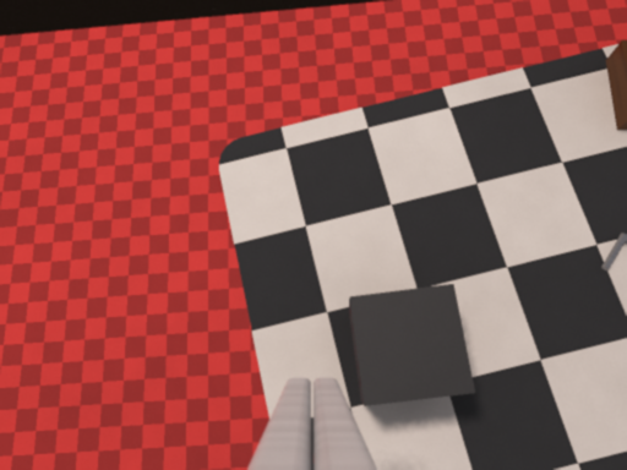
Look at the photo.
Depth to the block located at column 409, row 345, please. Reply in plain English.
The block located at column 409, row 345 lies at roughly 8.0 in from the camera.
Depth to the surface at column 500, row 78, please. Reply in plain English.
The surface at column 500, row 78 lies at roughly 11.1 in from the camera.
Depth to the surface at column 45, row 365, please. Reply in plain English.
The surface at column 45, row 365 lies at roughly 10.0 in from the camera.
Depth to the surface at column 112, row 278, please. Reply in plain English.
The surface at column 112, row 278 lies at roughly 10.4 in from the camera.
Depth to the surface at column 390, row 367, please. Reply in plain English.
The surface at column 390, row 367 lies at roughly 7.9 in from the camera.
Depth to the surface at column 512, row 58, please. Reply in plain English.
The surface at column 512, row 58 lies at roughly 11.3 in from the camera.
